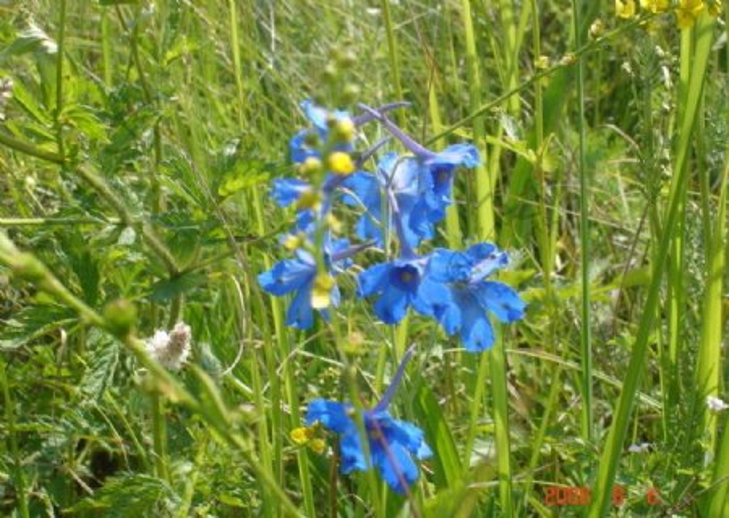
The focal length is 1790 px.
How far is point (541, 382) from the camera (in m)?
0.752
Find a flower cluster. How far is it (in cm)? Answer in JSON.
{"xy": [384, 282], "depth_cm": 50.2}
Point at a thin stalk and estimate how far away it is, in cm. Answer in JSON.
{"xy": [537, 78], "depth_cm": 60.1}
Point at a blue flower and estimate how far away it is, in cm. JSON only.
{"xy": [379, 437], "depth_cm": 48.4}
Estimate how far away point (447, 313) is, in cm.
50.6
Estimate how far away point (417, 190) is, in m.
0.528
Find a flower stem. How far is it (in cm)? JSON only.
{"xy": [159, 434], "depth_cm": 61.2}
